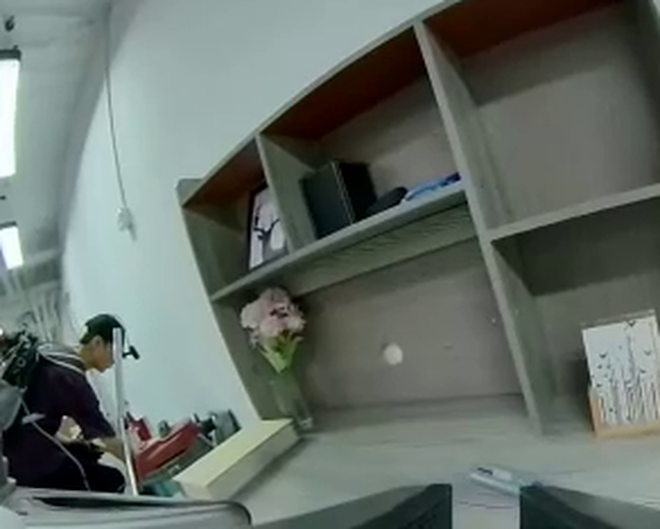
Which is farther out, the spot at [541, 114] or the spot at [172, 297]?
spot at [172, 297]
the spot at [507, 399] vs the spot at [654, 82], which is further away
spot at [507, 399]
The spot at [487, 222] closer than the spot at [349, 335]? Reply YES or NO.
YES
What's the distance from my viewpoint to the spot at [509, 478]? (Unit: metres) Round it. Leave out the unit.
0.29
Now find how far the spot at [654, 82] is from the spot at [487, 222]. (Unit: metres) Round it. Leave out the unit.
0.29
